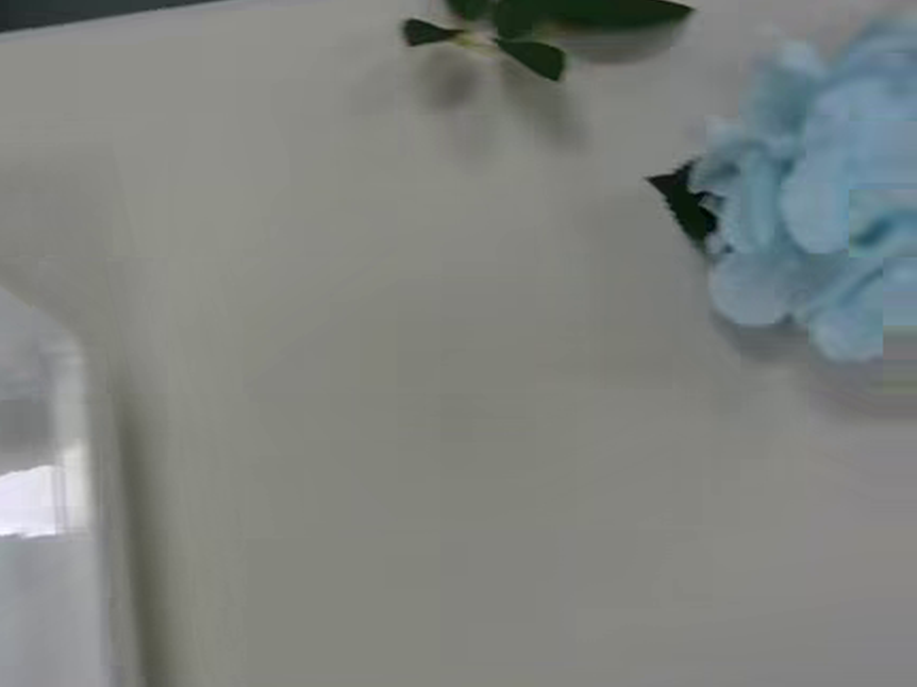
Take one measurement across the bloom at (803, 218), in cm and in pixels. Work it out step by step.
Actual size: about 10.6 cm
Edge pixels: (803, 45), (803, 326)
Size in pixels = 326 - 45 = 281 px
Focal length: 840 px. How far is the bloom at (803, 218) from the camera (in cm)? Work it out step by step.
Distance from the camera = focal length * actual size / size in pixels = 840 * 10.6 / 281 = 31.7 cm
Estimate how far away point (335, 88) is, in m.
0.39
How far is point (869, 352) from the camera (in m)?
0.31
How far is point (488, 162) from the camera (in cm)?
37.8
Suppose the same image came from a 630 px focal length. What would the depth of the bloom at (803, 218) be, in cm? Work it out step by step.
Distance from the camera = focal length * actual size / size in pixels = 630 * 10.6 / 281 = 23.8 cm
